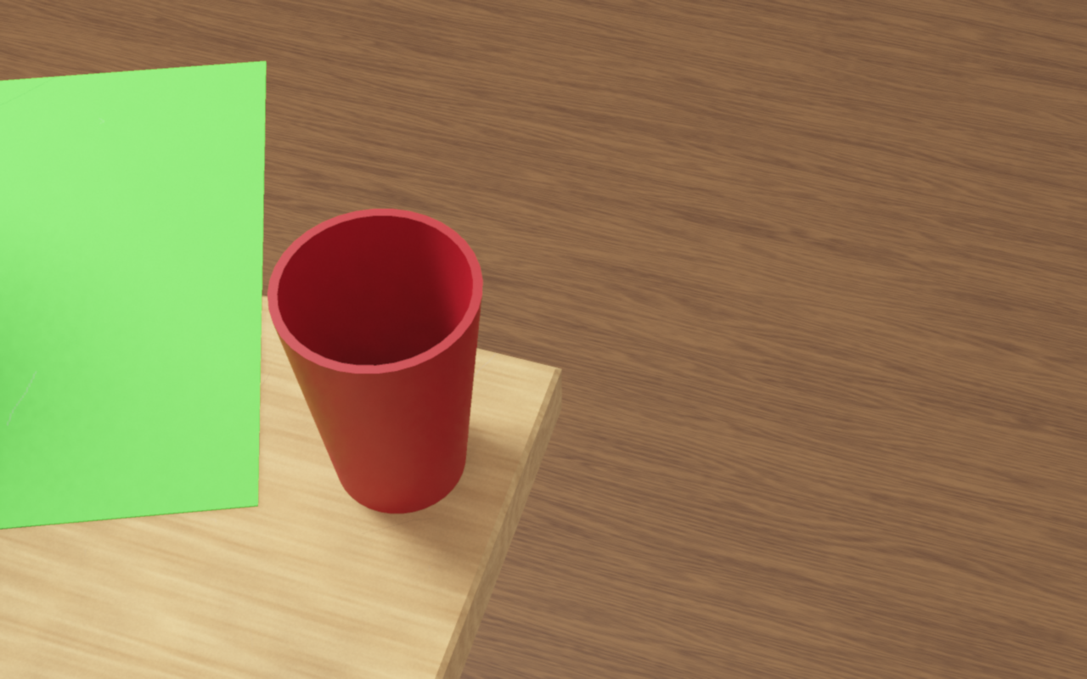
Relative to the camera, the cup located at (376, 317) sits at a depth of 53 cm.
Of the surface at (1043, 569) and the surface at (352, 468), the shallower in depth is the surface at (352, 468).
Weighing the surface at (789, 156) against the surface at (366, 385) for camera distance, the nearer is the surface at (366, 385).
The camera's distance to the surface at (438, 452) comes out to 51 cm.
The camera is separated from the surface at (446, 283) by 51 cm.
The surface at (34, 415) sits 57 cm from the camera.
